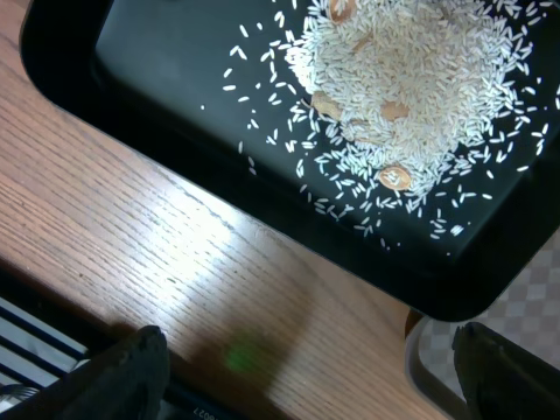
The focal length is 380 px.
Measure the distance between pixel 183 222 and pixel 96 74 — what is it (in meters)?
0.10

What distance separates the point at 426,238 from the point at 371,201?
4.5cm

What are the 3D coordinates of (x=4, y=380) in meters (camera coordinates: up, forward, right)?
(-0.115, 0.266, -0.184)

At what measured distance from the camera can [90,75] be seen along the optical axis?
0.22 m

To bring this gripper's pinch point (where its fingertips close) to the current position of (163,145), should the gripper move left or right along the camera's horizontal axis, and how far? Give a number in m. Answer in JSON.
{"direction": "left", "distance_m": 0.070}

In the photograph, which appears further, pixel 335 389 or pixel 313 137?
pixel 335 389

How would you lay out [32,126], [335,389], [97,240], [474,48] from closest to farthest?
[474,48]
[32,126]
[97,240]
[335,389]

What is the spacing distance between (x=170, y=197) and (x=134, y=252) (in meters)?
0.05

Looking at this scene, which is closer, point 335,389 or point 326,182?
point 326,182

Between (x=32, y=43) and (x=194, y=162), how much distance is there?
0.09 meters

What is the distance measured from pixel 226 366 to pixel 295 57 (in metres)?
0.22

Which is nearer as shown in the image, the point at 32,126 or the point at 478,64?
the point at 478,64

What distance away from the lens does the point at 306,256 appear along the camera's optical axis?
9.79 inches

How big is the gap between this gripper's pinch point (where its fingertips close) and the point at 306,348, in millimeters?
188

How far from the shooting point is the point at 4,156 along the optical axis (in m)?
0.24

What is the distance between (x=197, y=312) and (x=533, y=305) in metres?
0.23

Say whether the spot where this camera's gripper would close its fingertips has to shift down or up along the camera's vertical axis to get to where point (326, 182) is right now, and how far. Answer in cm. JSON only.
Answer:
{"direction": "up", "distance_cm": 5.1}

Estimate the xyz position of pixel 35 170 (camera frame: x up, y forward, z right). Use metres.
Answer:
(0.024, 0.241, -0.148)

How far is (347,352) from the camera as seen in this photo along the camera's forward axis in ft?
0.89

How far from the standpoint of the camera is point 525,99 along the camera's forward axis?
0.21 m

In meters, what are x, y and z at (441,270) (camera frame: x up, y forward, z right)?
(-0.040, 0.242, 0.106)

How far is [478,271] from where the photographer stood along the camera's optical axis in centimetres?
22.4

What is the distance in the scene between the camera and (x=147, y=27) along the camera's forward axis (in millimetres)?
209

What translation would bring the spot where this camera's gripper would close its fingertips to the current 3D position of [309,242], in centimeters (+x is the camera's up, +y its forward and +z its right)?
(1.6, 11.1, 1.0)

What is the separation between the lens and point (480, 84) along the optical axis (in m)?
0.20

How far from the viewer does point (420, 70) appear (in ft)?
0.66

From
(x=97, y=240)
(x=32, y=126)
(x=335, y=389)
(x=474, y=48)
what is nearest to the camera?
(x=474, y=48)
